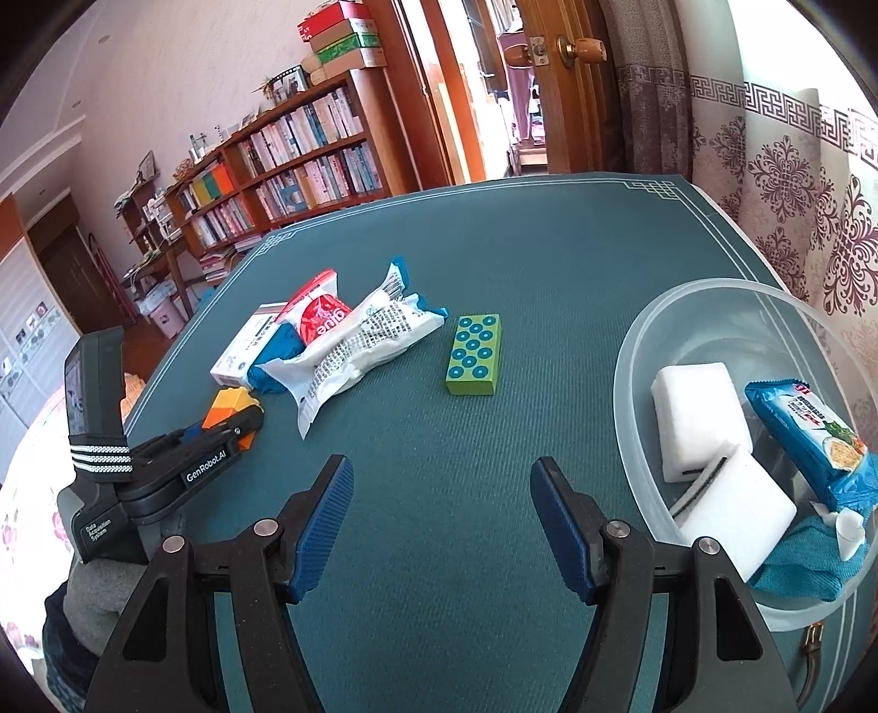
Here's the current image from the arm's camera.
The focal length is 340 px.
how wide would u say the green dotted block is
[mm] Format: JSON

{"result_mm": 31}

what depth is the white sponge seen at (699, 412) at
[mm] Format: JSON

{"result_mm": 128}

